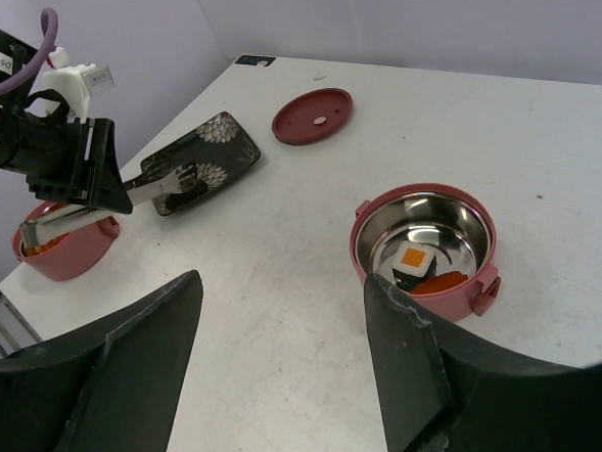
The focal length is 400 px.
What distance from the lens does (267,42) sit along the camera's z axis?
88.1 centimetres

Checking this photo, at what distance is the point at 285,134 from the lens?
69.3 centimetres

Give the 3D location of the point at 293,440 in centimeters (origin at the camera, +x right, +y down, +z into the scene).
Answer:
(-0.7, 21.0, 38.3)

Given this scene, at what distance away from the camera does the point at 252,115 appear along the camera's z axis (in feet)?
2.55

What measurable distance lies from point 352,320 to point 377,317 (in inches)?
12.79

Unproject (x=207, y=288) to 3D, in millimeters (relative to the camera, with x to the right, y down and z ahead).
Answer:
(-126, 85, 538)

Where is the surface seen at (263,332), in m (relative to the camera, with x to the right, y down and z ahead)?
(-0.045, 0.126, 0.470)

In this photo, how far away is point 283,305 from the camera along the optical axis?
1.592 ft

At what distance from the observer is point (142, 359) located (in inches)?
3.73

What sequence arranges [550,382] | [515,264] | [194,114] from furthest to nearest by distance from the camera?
[194,114] → [515,264] → [550,382]

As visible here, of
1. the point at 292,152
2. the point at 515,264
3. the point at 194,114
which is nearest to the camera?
the point at 515,264

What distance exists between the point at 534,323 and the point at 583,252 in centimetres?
9.9

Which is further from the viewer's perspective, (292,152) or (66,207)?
(292,152)

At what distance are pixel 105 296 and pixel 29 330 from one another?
0.479 ft

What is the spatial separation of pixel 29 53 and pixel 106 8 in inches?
19.15

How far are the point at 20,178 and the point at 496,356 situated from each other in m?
0.85

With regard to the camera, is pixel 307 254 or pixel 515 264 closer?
pixel 515 264

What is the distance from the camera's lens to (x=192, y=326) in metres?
0.14

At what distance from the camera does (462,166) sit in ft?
1.75

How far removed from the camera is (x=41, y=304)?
0.63m

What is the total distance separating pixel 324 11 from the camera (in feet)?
2.43

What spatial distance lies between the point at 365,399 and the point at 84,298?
1.492ft
